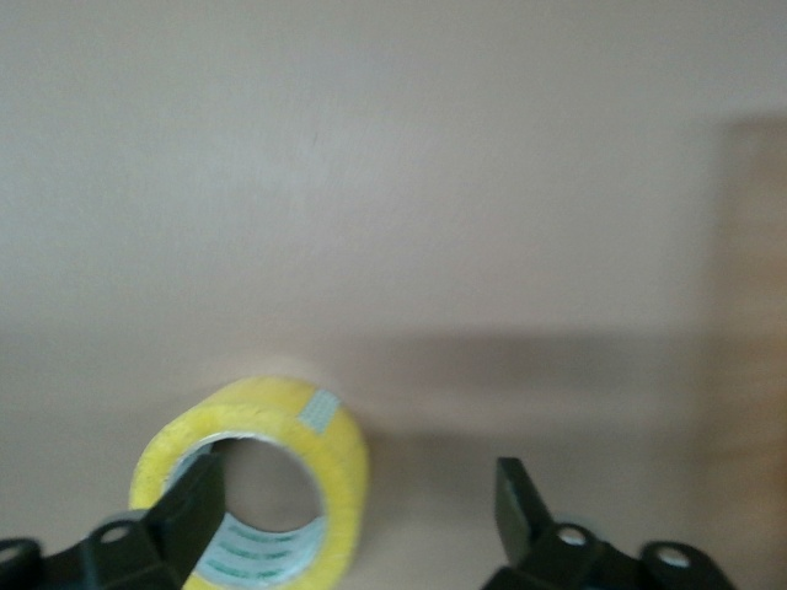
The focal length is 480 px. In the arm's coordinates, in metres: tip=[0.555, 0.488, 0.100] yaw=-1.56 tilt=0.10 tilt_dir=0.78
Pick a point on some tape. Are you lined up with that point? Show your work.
Tape: pixel (290, 414)
Going straight down, the gripper lands at: (388, 394)
Error right in the image ≈ -0.040 m
Error up in the image ≈ 0.004 m
Image right, in the arm's axes = (cos(yaw), sin(yaw)) = (cos(-1.56), sin(-1.56)) = (0.011, -1.000)
Image up, in the arm's axes = (-sin(yaw), cos(yaw)) = (1.000, 0.011)
Move = error right × image right + error up × image up = -0.040 × (0.011, -1.000) + 0.004 × (1.000, 0.011) = (0.004, 0.040) m
Goal = tip + move = (0.555, 0.488) + (0.004, 0.040) = (0.559, 0.528) m
Distance to move = √(0.004² + 0.040²) = 0.040 m
Lined up (within 0.02 m)? 0.040 ≥ 0.02, so no
